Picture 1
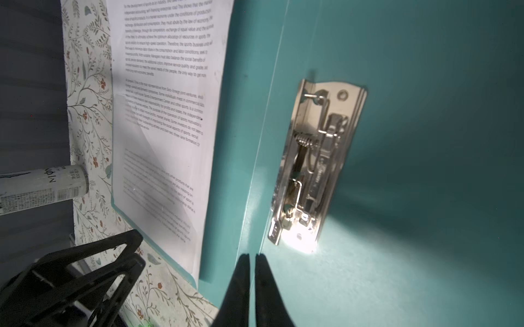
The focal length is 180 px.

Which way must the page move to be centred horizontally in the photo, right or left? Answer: Right
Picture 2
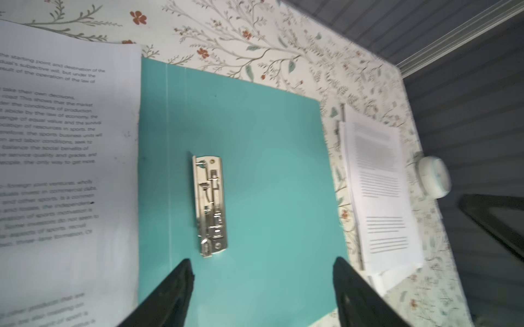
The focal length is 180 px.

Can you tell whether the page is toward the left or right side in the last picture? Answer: Right
